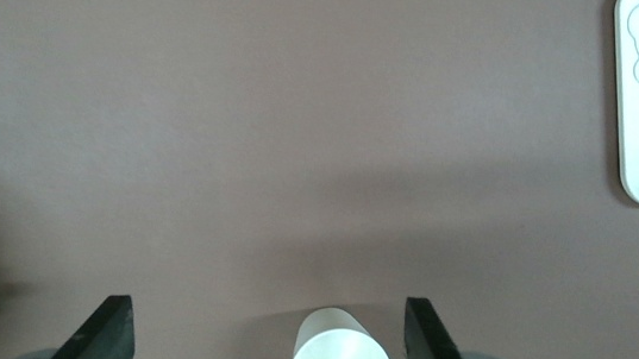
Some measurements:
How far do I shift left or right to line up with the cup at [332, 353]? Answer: Right by 40 mm
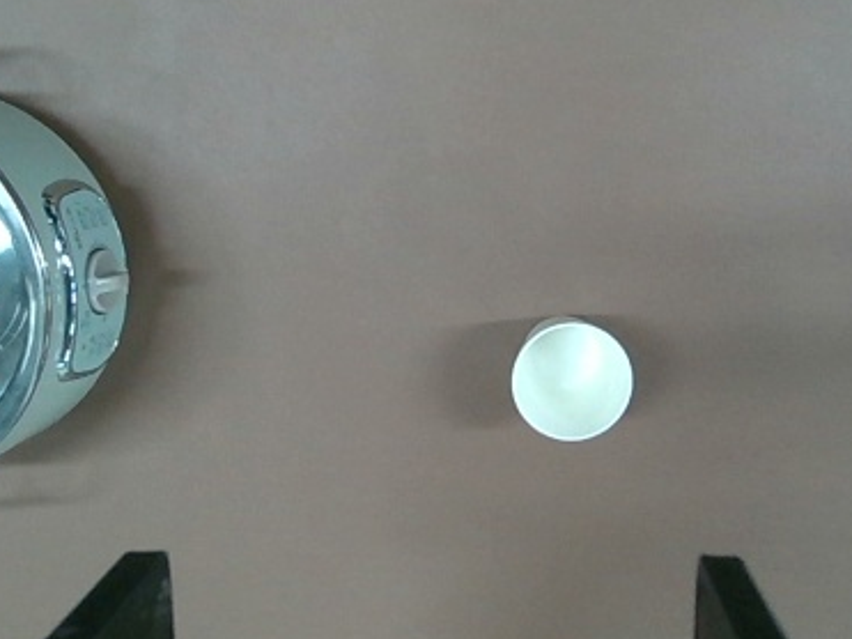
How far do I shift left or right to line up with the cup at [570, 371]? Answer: Right by 63 mm
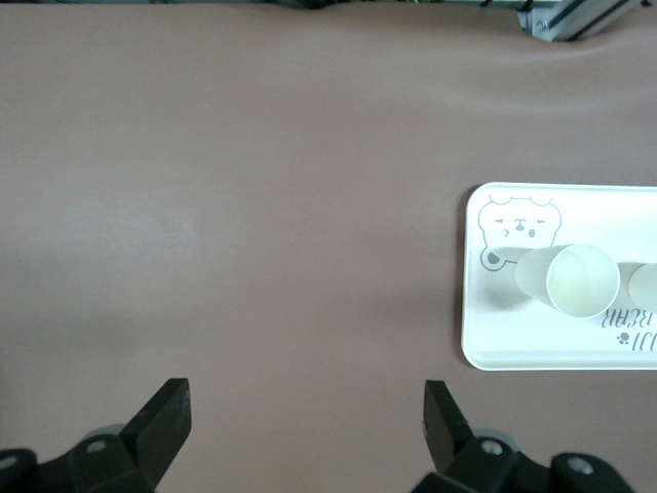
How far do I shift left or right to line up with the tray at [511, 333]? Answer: Right by 226 mm
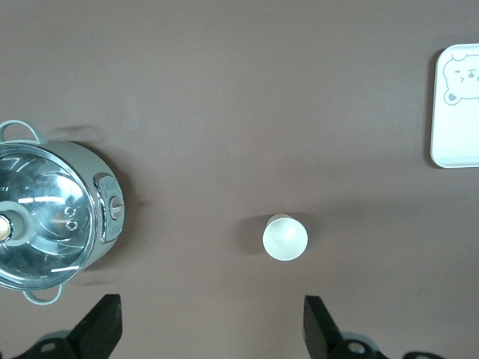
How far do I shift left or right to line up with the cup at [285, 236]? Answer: Right by 105 mm
